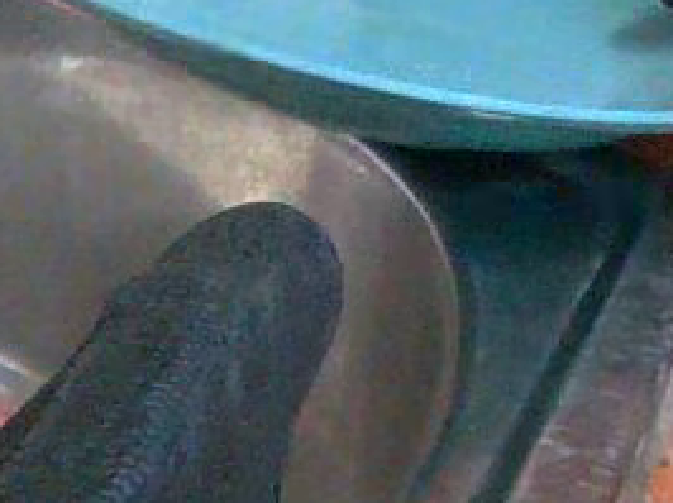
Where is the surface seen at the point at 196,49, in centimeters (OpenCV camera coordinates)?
(-2.5, -3.7, 19.0)

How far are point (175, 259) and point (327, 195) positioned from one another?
167 mm

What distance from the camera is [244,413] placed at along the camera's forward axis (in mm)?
80

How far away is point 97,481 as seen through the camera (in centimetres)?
6.4

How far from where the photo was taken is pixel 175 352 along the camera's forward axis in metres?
0.075

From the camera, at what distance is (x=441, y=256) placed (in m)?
0.217

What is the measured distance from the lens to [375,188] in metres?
0.242

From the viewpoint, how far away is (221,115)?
0.280m

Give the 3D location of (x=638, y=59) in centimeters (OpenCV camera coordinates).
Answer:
(8.7, -5.5, 28.5)

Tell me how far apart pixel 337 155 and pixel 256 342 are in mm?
168

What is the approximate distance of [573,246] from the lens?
0.721 ft

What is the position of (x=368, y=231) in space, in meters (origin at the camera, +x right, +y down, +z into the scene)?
(0.008, -0.005, 0.243)

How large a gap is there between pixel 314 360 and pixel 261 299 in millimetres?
13

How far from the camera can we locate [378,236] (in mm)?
240

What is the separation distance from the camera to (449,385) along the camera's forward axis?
0.186 metres
